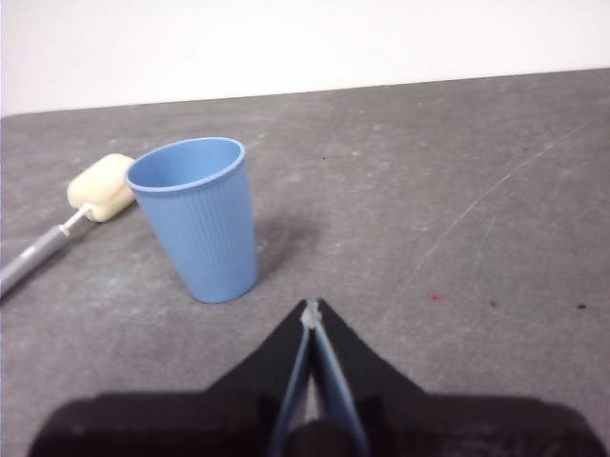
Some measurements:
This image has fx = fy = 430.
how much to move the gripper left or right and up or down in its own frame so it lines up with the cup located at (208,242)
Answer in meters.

left by 0.070 meters, down by 0.042 meters

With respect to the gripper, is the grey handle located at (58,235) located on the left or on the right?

left

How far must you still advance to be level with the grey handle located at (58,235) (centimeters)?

27.3 centimeters

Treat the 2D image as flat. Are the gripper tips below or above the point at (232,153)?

below

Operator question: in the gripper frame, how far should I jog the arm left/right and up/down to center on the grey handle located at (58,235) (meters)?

left by 0.246 meters, down by 0.087 meters

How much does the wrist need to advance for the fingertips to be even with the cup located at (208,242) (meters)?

0.152 meters

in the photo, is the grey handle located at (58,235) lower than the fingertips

no

